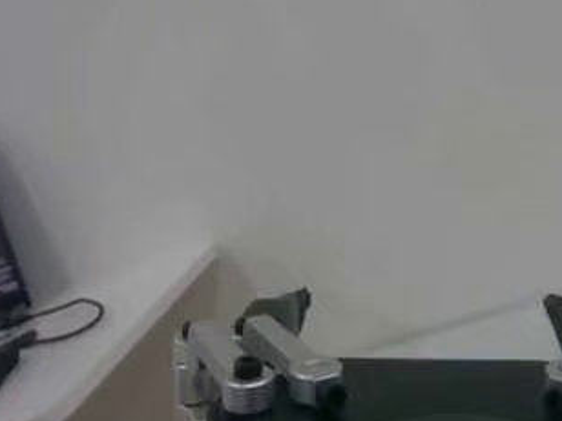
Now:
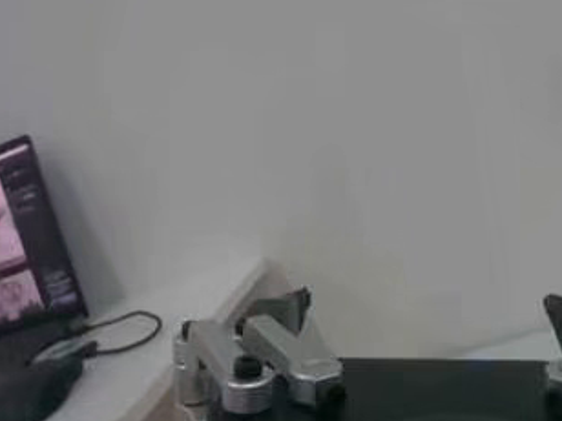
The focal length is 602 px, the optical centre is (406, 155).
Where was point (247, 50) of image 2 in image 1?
[195, 32]
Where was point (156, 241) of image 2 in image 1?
[102, 228]
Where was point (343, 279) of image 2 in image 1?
[295, 266]
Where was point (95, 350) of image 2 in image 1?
[33, 339]
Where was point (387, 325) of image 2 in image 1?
[340, 312]
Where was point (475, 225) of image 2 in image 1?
[427, 211]
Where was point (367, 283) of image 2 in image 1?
[319, 269]
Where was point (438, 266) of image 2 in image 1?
[391, 253]
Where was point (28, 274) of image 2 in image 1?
out of view
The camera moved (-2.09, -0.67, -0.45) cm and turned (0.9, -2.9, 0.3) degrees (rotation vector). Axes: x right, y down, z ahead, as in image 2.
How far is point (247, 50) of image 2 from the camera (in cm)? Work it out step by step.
Same point in image 1: (195, 32)
Lens distortion: small
Without the rotation = (195, 32) rotated by (-0.9, 2.9, -0.3) degrees = (229, 45)
Shift in x = 229 − 247 = -18 px
Pixels from centre = 229 − 406 = -177 px
Depth = (focal length × move right − pixels from centre × move ahead) ÷ shift = (602 × (-2.09) − (-177) × (-0.45)) ÷ (-18) = (-1258.18 − 79.65) ÷ (-18) = -1337.83 ÷ (-18) = 74.3 cm
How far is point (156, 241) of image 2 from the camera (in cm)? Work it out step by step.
Same point in image 1: (102, 228)
Lens distortion: small
Without the rotation = (102, 228) rotated by (-0.9, 2.9, -0.3) degrees = (139, 237)
Shift in x = 139 − 156 = -17 px
Pixels from centre = 139 − 406 = -267 px
Depth = (focal length × move right − pixels from centre × move ahead) ÷ shift = (602 × (-2.09) − (-267) × (-0.45)) ÷ (-17) = (-1258.18 − 120.15) ÷ (-17) = -1378.33 ÷ (-17) = 81.1 cm
